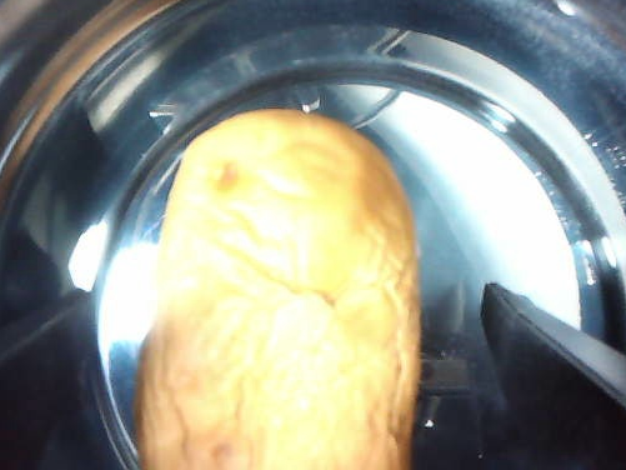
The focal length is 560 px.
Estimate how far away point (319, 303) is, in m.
0.086
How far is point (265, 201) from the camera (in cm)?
9.3
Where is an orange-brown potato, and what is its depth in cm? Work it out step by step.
Position in the image: (279, 233)
Opposite edges: (154, 289), (419, 289)
Size in the image = 419 - 154 = 265 px
Actual size ≈ 4.5 cm
Distance from the camera = focal length × actual size / size in the image = 560 × 4.5 / 265 = 9.5 cm
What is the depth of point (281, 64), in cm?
14.9
